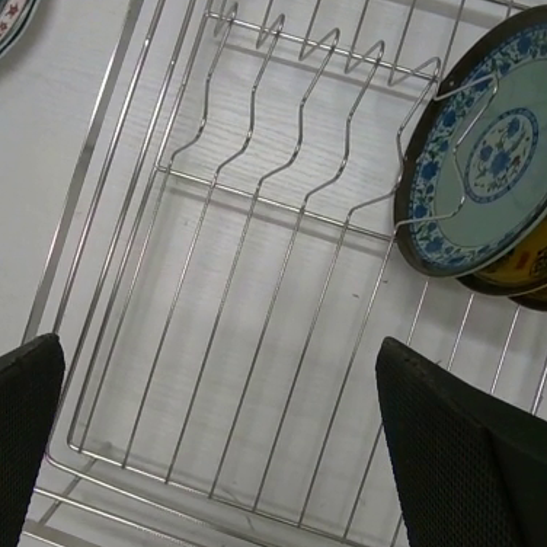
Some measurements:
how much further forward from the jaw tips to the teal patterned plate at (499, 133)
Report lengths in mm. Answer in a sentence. Moving straight along its axis, the tool tip reaches the level of the teal patterned plate at (499, 133) after 184 millimetres.
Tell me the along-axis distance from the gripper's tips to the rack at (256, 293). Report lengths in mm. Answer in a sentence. The along-axis distance from the fingertips to the rack at (256, 293) works out to 164 millimetres.
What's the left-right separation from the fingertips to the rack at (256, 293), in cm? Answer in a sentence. In the left-right direction, the rack at (256, 293) is displaced from the claw by 1.5 centimetres right.
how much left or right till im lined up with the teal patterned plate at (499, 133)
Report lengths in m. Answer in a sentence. The left/right gap between the gripper fingers and the teal patterned plate at (499, 133) measures 0.148 metres right.
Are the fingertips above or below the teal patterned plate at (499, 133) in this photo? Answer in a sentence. The fingertips appear below the teal patterned plate at (499, 133) in the photo.
